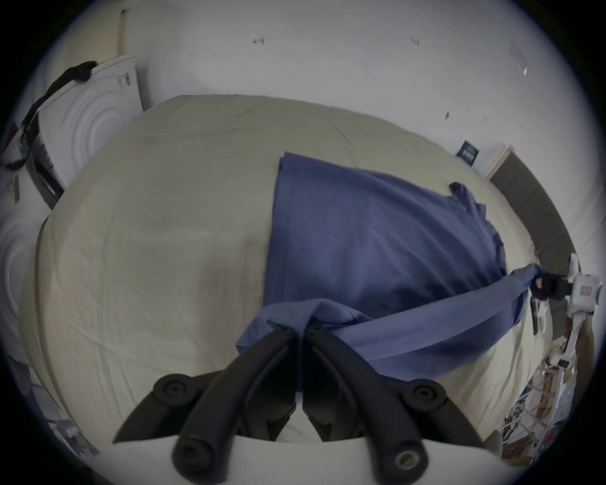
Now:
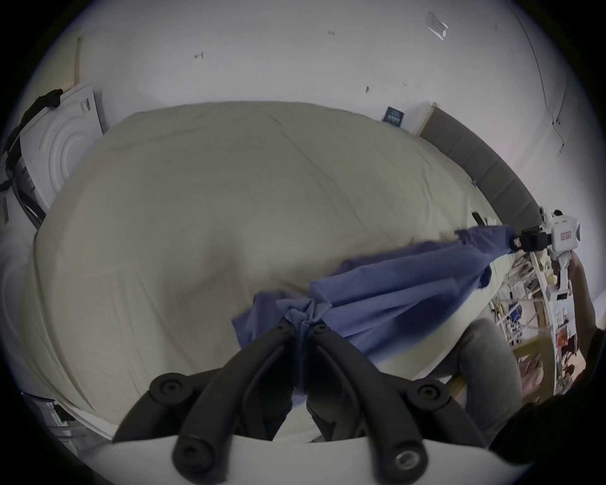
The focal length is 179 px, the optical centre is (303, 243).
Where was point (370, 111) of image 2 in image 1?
[446, 142]
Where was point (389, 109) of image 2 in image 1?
[465, 143]
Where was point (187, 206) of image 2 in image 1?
[182, 290]
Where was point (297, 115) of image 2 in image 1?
[369, 135]
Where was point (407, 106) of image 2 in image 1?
[484, 144]
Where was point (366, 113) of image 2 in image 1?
[442, 144]
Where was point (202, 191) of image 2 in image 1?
[208, 263]
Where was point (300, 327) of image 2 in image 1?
on the gripper
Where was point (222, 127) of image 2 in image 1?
[269, 136]
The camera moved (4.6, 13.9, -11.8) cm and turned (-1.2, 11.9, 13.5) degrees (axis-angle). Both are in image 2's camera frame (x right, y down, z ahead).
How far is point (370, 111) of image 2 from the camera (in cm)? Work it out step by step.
Same point in image 1: (446, 142)
Lens distortion: too large to triangulate
Depth by eye ≈ 94.8 cm
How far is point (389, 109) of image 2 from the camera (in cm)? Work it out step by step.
Same point in image 1: (465, 143)
Lens distortion: too large to triangulate
Depth by eye ≈ 94.4 cm
